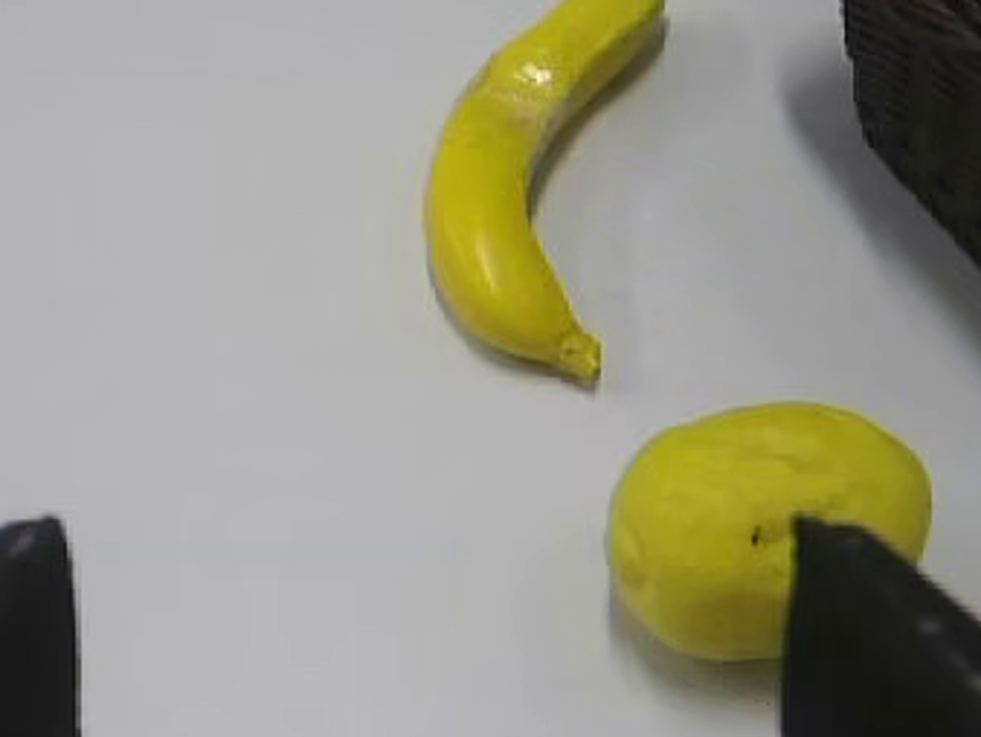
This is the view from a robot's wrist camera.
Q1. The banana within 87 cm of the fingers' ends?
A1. Yep.

